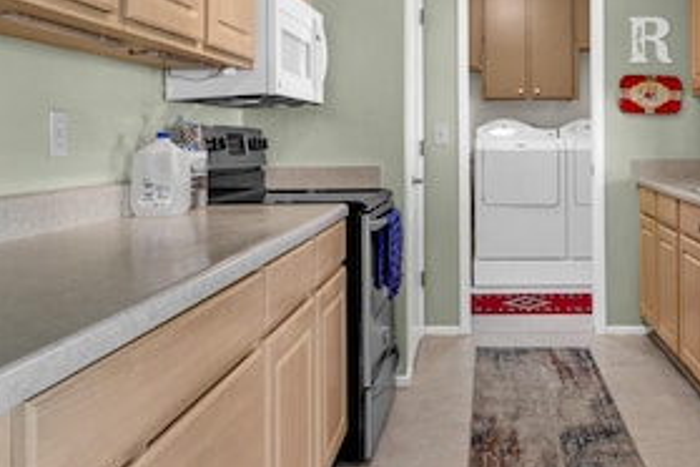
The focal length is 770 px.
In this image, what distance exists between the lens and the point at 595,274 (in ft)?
14.3

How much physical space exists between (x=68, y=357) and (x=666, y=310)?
3.38 m

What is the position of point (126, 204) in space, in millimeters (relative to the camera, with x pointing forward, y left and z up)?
(2392, 631, 94)

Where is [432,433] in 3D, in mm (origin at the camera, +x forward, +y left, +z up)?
(3032, -337, -763)

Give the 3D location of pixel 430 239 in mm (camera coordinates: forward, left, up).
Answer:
(4314, -468, -29)

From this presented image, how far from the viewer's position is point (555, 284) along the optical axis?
594 cm

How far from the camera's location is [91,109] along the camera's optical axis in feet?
7.24

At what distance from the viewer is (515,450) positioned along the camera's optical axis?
9.17ft

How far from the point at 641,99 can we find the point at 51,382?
3941mm

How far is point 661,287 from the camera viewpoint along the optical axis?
149 inches

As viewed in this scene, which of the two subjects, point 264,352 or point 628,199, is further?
point 628,199

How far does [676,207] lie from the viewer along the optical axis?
11.2 ft

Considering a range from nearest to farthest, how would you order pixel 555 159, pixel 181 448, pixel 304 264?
pixel 181 448
pixel 304 264
pixel 555 159

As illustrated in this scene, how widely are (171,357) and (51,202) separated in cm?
92

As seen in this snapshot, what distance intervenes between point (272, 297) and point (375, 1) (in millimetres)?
2107

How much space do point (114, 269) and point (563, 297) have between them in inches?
184

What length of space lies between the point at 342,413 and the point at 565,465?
0.79 m

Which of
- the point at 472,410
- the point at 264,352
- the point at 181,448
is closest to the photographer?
the point at 181,448

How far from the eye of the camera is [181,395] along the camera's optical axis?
49.5 inches

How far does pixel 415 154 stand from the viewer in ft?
12.4

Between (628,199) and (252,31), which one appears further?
(628,199)

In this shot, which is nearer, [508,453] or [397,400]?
[508,453]

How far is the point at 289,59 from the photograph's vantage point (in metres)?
2.83
